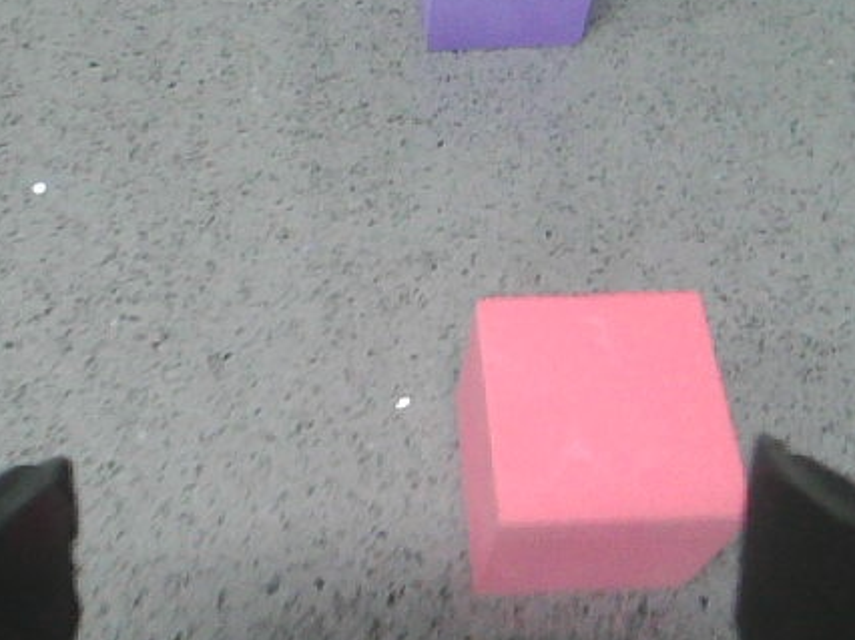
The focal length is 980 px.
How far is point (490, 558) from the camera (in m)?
0.244
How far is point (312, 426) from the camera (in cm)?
29.7
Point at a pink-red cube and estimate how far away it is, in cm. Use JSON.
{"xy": [603, 470], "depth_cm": 22.9}
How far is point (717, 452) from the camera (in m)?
0.233
